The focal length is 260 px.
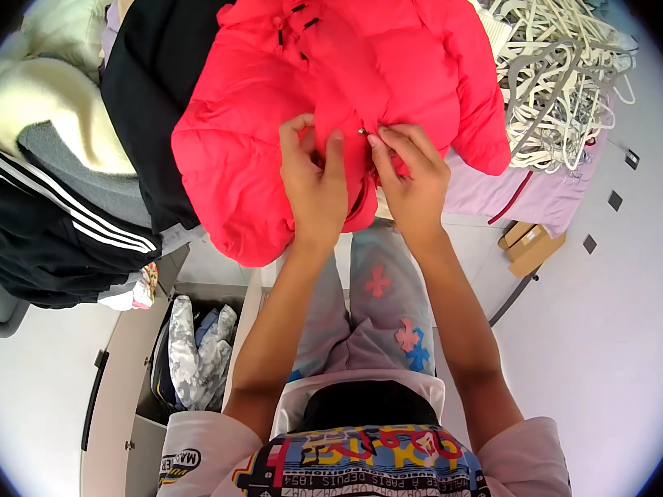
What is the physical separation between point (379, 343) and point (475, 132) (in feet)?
1.524

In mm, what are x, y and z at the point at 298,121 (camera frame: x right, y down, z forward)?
(-33, -126, 229)

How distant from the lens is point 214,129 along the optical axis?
24.3cm

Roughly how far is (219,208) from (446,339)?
353mm

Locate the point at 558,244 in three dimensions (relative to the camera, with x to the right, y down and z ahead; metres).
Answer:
(1.586, -0.047, 1.251)

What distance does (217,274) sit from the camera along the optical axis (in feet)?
5.616

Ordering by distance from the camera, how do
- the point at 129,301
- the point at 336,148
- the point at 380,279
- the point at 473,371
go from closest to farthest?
the point at 336,148 < the point at 473,371 < the point at 380,279 < the point at 129,301

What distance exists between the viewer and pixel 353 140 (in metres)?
0.260

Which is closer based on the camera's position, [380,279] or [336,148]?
[336,148]

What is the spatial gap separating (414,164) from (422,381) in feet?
1.218

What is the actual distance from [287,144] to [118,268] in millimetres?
497

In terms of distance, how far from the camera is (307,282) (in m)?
0.269

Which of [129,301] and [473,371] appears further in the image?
[129,301]

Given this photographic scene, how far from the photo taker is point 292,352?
1.019 feet

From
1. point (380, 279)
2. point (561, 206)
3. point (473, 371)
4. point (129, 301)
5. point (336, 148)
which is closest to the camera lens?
point (336, 148)

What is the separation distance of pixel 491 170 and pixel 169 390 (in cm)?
189.5

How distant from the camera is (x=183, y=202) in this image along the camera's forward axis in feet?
1.130

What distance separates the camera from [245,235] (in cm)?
40.4

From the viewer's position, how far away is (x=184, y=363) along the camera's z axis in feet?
4.045

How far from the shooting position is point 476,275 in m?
1.745

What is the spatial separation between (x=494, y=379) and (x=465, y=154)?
463mm

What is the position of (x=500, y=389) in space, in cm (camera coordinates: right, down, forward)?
(22.3, 18.2, 24.1)

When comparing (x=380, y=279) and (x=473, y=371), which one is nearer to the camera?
(x=473, y=371)
